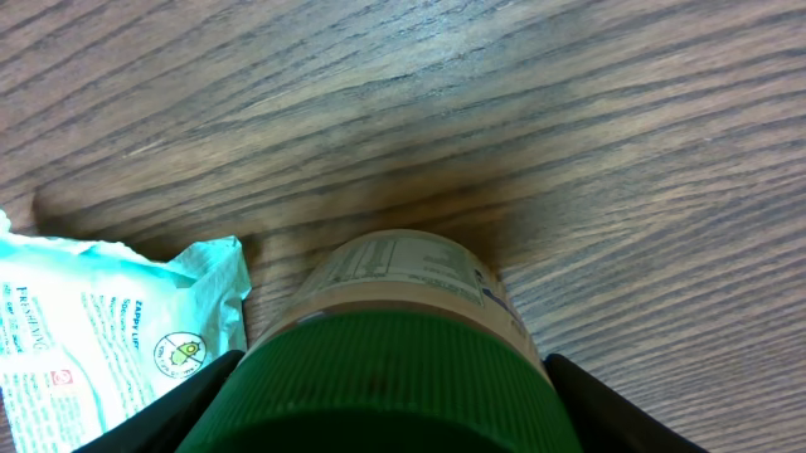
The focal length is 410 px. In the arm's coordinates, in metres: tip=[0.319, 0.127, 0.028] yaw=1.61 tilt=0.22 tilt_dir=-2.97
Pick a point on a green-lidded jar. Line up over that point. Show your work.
Green-lidded jar: at (393, 366)
Spot straight below the gripper: (403, 309)
Error right in the image ≈ 0.001 m
Error up in the image ≈ 0.021 m (measured in the arm's xy plane; from this camera angle, the point appears below the landing spot)
Image right, in the arm's axes = (cos(yaw), sin(yaw)) = (cos(1.61), sin(1.61)) = (-0.039, 0.999)
Image up, in the arm's axes = (-sin(yaw), cos(yaw)) = (-0.999, -0.039)
Move = error right × image right + error up × image up = 0.001 × (-0.039, 0.999) + 0.021 × (-0.999, -0.039) = (-0.021, 0.000) m
Target = tip + move = (0.319, 0.127) + (-0.021, 0.000) = (0.298, 0.127) m
Distance to move = √((-0.021)² + 0.000²) = 0.021 m
Lined up before moving (within 0.02 m)? 0.021 ≥ 0.02, so no
